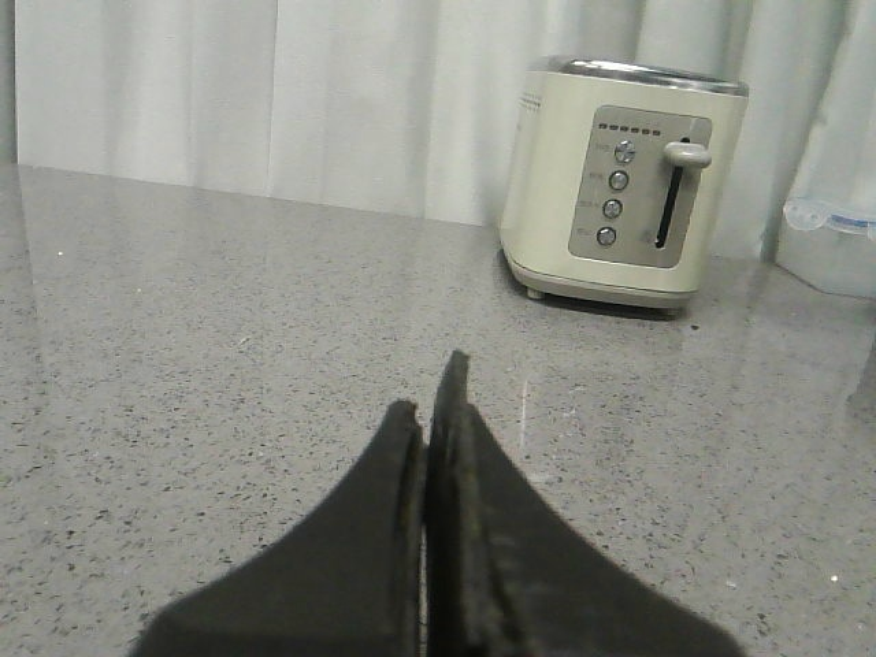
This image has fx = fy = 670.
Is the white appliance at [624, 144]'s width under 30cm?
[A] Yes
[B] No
[A] Yes
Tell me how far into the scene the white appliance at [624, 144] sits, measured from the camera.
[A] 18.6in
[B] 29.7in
[A] 18.6in
